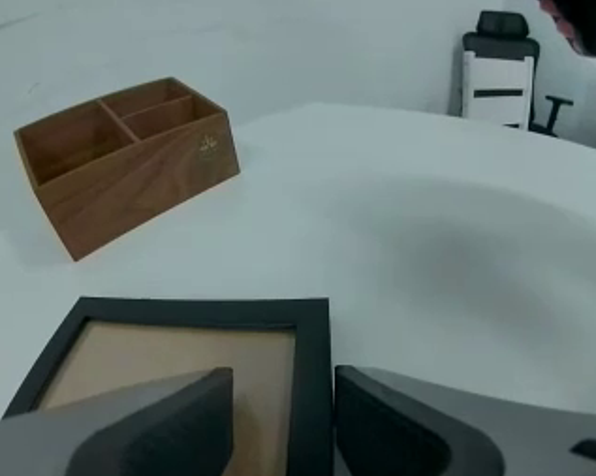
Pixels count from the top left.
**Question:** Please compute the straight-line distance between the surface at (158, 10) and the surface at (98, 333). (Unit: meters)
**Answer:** 0.675

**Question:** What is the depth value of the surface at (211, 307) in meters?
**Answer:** 0.148

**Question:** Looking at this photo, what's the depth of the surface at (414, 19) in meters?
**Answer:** 1.172

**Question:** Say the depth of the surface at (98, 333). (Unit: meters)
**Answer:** 0.138

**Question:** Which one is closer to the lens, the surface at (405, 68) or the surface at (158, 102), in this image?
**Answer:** surface at (158, 102)

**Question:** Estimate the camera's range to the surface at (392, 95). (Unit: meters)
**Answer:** 1.238

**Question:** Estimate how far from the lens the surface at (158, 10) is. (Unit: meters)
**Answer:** 0.476

